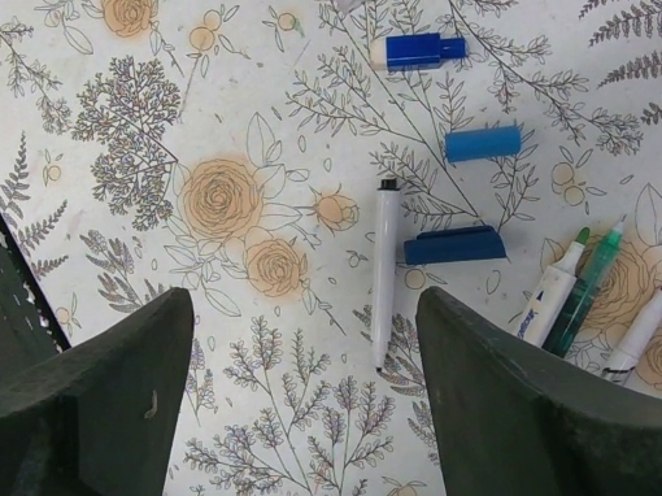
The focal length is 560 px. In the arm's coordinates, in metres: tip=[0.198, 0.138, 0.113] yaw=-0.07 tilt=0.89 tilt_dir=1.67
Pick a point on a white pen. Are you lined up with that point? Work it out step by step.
White pen: pixel (387, 191)
Going straight down, the gripper lands at: (354, 271)
Offset right in the image ≈ 0.016 m
Offset up in the image ≈ 0.035 m
Image right, in the arm's axes = (cos(yaw), sin(yaw)) = (cos(-0.07), sin(-0.07)) = (0.998, -0.070)
Image up, in the arm's axes = (-sin(yaw), cos(yaw)) = (0.070, 0.998)
Move = offset right · image right + offset up · image up = 0.016 · (0.998, -0.070) + 0.035 · (0.070, 0.998) = (0.018, 0.034) m
Target = tip + move = (0.198, 0.138) + (0.018, 0.034) = (0.216, 0.172) m
Length of the move = √(0.018² + 0.034²) = 0.038 m
Lined up (within 0.02 m)? 0.038 ≥ 0.02, so no
